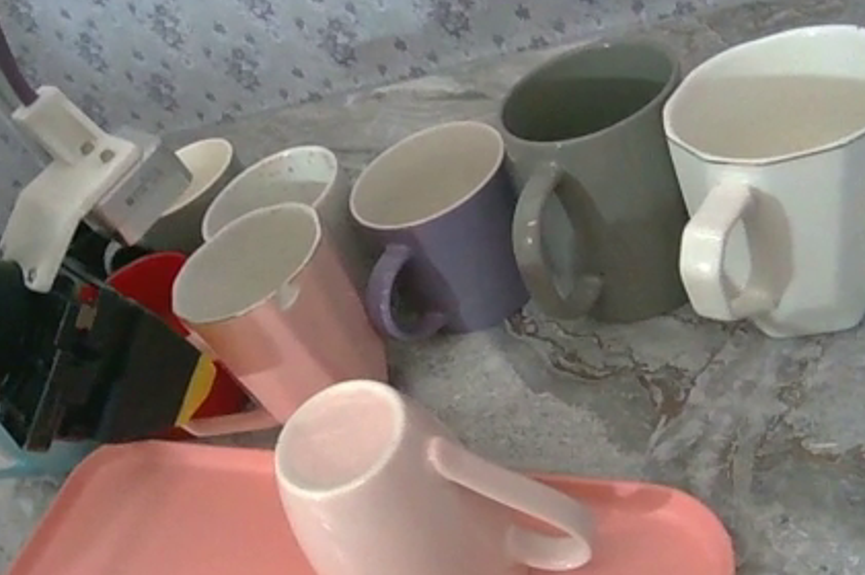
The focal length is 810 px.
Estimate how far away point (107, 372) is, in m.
0.330
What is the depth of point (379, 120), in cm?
67.8
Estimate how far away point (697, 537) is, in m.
0.309
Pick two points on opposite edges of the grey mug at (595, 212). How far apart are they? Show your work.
Actual size ≈ 13.1 cm
Edges: (586, 48), (601, 318)
Apparent size = sqrt((601 - 586)^2 + (318 - 48)^2) = 270 px
